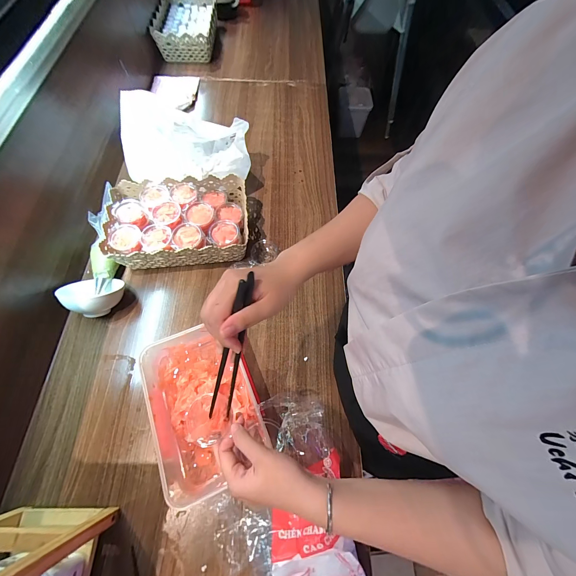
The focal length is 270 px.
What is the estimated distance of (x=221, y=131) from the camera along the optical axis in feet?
2.138

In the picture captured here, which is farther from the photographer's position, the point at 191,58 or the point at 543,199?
the point at 191,58

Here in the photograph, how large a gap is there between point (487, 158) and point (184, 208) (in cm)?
53.4

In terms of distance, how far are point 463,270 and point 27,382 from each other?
693mm

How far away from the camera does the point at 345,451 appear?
18.64 inches

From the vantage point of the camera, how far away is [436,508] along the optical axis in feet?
0.912

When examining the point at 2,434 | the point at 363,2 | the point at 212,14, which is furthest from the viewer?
the point at 363,2

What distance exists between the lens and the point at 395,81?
6.234 ft

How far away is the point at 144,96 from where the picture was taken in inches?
23.15

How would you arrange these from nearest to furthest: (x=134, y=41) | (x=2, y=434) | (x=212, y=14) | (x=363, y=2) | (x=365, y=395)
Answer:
(x=365, y=395) < (x=2, y=434) < (x=134, y=41) < (x=212, y=14) < (x=363, y=2)

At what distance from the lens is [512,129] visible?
17.2cm

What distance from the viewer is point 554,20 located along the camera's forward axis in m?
0.164

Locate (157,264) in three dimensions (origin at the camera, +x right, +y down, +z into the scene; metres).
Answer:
(-0.288, -0.053, 0.588)

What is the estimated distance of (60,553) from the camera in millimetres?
311

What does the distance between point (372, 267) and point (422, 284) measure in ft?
0.168

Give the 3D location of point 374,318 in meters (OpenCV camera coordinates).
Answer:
(0.085, 0.030, 0.263)

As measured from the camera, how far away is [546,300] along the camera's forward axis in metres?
0.144

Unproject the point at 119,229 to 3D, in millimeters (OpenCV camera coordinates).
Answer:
(-346, -120, 548)

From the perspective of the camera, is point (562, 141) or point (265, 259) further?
point (265, 259)

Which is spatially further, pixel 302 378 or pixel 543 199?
pixel 302 378

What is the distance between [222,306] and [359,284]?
0.465ft

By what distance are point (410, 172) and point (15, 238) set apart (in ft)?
2.187

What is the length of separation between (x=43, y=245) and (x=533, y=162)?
2.437ft
